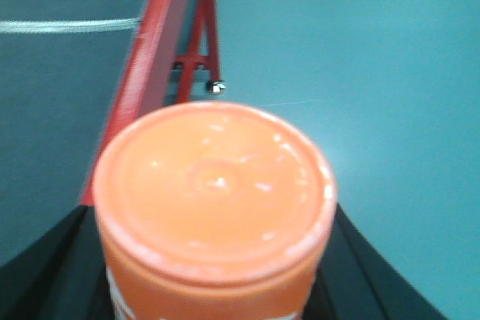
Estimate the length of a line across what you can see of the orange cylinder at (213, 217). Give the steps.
True size ≈ 4.8 cm
Endpoints: (96, 217), (333, 217)
Size in pixels = 333 − 96 = 237 px
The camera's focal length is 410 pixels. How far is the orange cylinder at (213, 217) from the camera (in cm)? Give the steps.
Depth = focal length × true size / size in pixels = 410 × 4.8 / 237 = 8.3 cm
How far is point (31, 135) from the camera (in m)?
0.536
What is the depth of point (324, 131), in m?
1.378
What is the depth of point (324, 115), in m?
1.425
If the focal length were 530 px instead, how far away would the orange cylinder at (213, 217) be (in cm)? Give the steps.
Depth = focal length × true size / size in pixels = 530 × 4.8 / 237 = 10.7 cm
